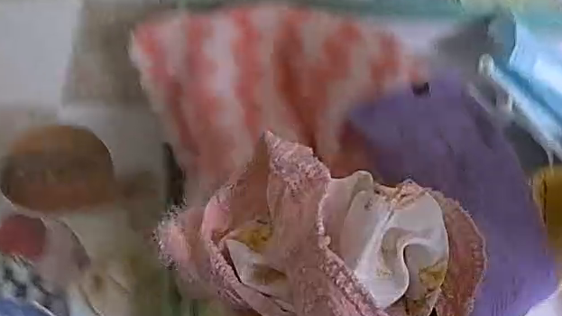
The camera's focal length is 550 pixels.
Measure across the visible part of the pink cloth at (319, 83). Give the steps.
True span: about 10.3 cm
Edge pixels: (154, 110), (427, 67)
Apparent span = sqrt((427 - 154)^2 + (110 - 67)^2) = 276 px
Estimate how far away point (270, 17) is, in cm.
18.3
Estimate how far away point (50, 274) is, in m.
0.20
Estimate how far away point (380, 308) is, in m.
0.11
